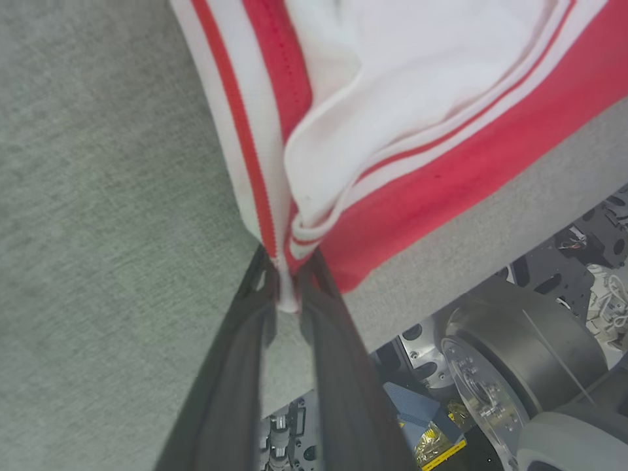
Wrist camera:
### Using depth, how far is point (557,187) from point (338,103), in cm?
14.0 centimetres

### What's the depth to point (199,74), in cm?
8.1 centimetres

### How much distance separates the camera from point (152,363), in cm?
11.3 centimetres

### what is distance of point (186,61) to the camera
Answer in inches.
3.2 inches

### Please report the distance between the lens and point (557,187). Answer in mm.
163 millimetres

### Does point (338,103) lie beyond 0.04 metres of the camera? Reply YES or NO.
YES

